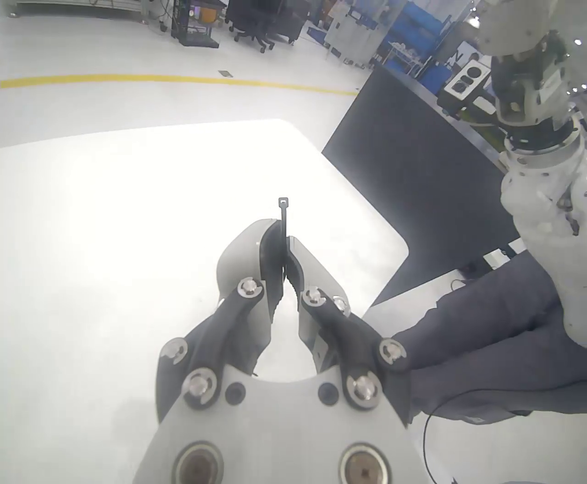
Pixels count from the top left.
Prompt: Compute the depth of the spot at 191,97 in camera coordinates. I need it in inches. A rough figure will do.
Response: 70 in

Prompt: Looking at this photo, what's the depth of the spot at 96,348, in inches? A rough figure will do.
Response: 10 in

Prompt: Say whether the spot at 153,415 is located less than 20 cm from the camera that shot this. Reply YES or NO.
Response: NO

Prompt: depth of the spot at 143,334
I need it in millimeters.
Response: 280 mm

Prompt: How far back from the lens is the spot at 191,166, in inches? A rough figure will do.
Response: 18 in

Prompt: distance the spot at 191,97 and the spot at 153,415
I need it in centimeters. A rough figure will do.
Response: 218 cm

